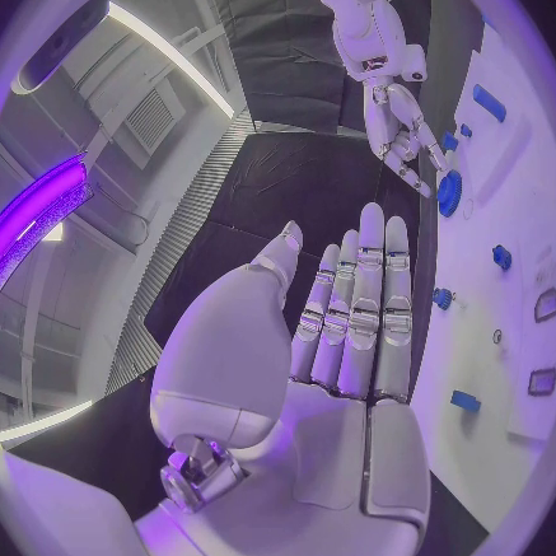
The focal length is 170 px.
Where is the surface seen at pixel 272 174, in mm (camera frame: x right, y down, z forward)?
(-31, -535, 1043)

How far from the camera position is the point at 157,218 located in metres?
1.429

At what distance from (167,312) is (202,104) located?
82.53 inches

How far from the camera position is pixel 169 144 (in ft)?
5.024

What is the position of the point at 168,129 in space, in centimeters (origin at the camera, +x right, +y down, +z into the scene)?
(-127.1, -140.7, 150.0)

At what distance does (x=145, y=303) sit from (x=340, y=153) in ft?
5.601

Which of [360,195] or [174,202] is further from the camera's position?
[174,202]

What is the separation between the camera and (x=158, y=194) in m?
1.460

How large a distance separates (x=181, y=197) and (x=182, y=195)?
27 millimetres

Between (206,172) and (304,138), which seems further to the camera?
(206,172)

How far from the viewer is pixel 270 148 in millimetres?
1146

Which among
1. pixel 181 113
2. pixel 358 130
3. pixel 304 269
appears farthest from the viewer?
pixel 181 113

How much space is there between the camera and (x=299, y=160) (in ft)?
3.309

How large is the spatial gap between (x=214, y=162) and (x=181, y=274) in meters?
0.990

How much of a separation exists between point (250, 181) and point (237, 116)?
125.5 centimetres

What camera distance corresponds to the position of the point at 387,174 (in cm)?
75.8

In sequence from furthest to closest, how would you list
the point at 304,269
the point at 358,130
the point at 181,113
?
the point at 181,113 > the point at 358,130 > the point at 304,269

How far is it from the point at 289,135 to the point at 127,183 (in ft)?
5.625

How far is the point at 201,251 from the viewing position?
1043 millimetres

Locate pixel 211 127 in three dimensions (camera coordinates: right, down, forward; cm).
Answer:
(-77.2, -142.6, 166.5)

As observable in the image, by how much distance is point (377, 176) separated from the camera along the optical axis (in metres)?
0.780

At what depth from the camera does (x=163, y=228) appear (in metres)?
1.426
